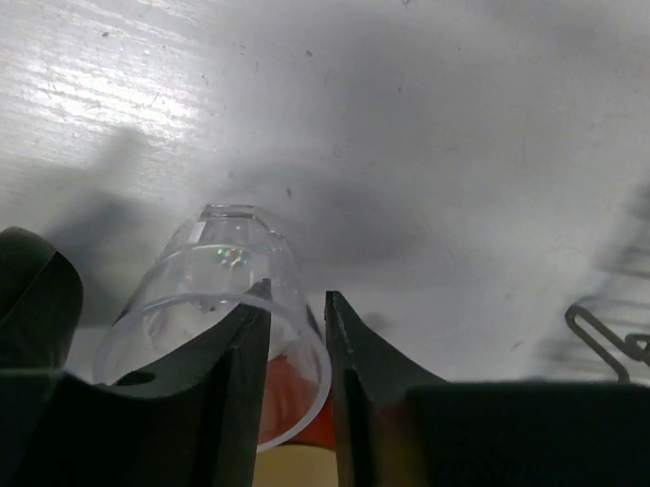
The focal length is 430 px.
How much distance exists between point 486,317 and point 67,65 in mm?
205

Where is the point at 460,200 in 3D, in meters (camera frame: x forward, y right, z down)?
(0.180, 0.056, -0.018)

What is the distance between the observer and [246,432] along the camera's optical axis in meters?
0.10

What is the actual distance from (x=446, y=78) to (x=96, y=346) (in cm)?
18.6

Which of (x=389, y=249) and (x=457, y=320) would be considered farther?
(x=457, y=320)

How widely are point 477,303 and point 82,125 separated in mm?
183

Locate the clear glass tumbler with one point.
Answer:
(217,265)

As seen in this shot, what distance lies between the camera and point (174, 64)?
14.0 centimetres

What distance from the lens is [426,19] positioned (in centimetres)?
14.4

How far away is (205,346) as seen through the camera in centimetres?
9.3

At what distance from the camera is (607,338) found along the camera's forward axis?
22.8cm

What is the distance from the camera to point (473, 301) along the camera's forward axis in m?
0.21

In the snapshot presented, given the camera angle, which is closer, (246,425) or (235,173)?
(246,425)

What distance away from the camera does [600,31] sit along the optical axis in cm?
15.3

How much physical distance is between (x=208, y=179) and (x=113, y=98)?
4.1cm

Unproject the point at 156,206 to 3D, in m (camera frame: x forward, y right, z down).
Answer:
(0.163, -0.065, -0.014)

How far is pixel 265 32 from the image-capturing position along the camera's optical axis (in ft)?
0.46

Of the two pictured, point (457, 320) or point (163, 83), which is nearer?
point (163, 83)
